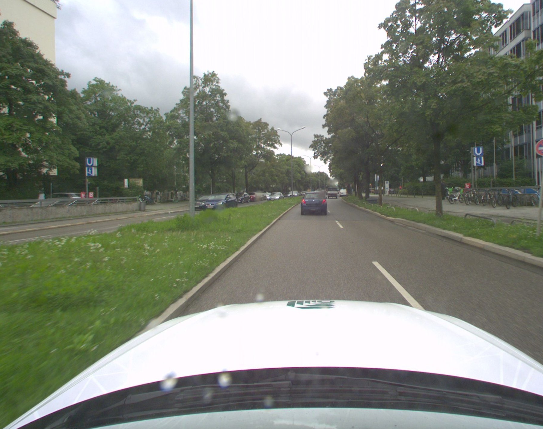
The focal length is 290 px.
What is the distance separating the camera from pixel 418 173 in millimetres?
50756

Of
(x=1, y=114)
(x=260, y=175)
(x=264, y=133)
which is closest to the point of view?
(x=1, y=114)

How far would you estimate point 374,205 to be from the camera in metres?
25.7

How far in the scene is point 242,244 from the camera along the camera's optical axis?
805 centimetres

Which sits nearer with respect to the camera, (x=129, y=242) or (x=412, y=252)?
(x=412, y=252)

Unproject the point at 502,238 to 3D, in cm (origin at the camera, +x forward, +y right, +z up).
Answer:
(693, 599, -64)

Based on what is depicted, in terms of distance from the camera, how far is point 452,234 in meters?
8.59

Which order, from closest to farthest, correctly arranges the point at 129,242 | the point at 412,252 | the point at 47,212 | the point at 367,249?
the point at 412,252 < the point at 367,249 < the point at 129,242 < the point at 47,212

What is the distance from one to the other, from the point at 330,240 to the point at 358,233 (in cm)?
201

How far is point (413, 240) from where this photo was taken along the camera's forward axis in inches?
344

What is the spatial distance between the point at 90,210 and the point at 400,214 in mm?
20192

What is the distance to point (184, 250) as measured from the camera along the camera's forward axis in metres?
6.86

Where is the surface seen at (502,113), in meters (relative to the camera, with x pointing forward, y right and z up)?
(9.27, 8.31, 3.56)

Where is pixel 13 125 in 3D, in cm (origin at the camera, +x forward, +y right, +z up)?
(2219, -1772, 621)

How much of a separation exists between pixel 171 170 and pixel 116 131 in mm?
17647

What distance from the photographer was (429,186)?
41126mm

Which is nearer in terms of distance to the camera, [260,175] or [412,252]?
[412,252]

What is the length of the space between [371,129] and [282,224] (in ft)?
41.8

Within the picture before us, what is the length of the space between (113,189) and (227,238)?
3384cm

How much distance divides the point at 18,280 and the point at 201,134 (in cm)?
3583

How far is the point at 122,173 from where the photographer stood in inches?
1744

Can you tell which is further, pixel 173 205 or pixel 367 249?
pixel 173 205

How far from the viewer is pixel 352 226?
1268 cm
